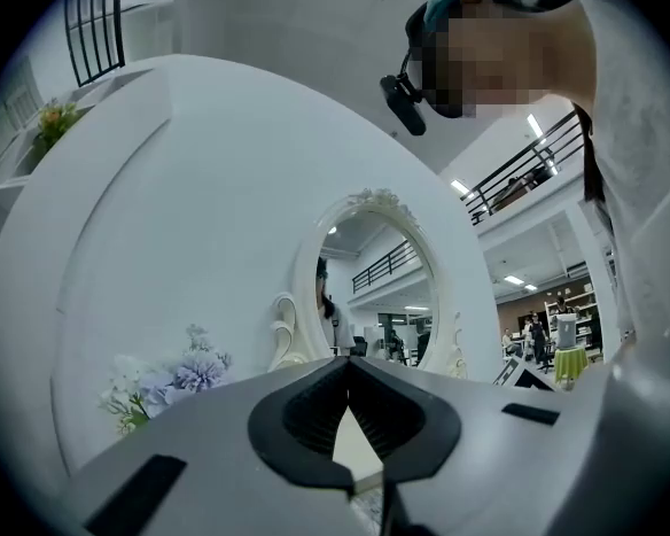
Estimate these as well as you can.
Need to know the nearer one: the surface at 482,200 or the surface at 274,382. Answer: The surface at 274,382 is in front.
What is the depth value of the surface at 309,354? Report lengths in mm. Answer: 339 mm.
How far into the scene is the surface at 275,295, counting from the camera? Report lengths in mm. Answer: Approximately 380 mm.
I need to know: is the surface at 271,237 nearer the camera than the surface at 239,308 is? True or false? Answer: false
What's the camera's distance to the surface at 223,315? Report lengths in mm. Answer: The depth is 328 mm.
What is the true 3D distance from the surface at 223,315 to the surface at 275,295? Report lengths in mm. Answer: approx 122 mm
Taking depth into account, what's the distance between the surface at 309,354 and the surface at 239,308? Report lengths in mm. Answer: They're about 179 mm apart.
What's the length of the vector from the surface at 482,200 to the surface at 274,382? Report lengths in mm. Answer: 4093 mm
